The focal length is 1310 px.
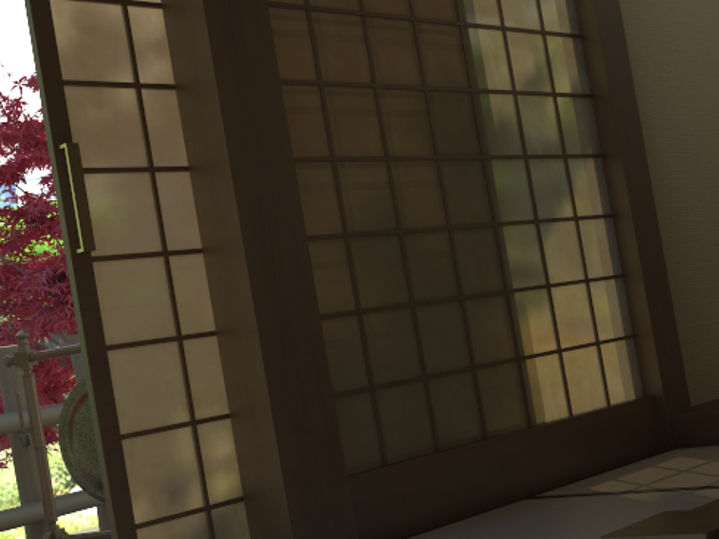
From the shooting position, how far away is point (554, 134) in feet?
16.8

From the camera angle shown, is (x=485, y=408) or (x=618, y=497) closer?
(x=618, y=497)

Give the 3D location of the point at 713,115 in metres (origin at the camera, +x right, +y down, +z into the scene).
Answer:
(1.64, -0.71, 6.00)

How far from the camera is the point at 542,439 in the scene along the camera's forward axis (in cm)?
468

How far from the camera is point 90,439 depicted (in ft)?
18.8

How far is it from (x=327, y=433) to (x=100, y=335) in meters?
0.74

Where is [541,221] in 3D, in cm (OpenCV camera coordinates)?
(69, -18, 496)

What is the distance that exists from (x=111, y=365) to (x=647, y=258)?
8.14 ft

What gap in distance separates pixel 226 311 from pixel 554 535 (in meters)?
1.15

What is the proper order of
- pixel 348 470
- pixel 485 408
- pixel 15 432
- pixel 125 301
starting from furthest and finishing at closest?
pixel 15 432, pixel 485 408, pixel 348 470, pixel 125 301

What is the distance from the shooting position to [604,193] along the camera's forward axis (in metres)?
5.30

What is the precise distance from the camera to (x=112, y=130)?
3.80 metres

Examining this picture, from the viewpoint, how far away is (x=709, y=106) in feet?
19.6

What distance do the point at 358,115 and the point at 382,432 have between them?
105 centimetres

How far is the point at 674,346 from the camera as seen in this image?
5308mm

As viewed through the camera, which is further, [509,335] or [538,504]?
[509,335]

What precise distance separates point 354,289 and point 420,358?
1.19 feet

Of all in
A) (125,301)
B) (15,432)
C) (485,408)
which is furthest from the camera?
(15,432)

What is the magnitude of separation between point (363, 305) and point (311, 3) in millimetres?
998

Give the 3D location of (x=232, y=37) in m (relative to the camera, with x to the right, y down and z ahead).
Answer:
(-0.37, -0.68, 3.90)

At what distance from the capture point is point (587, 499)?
415cm

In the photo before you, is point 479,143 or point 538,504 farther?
point 479,143

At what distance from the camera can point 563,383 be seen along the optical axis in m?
4.90
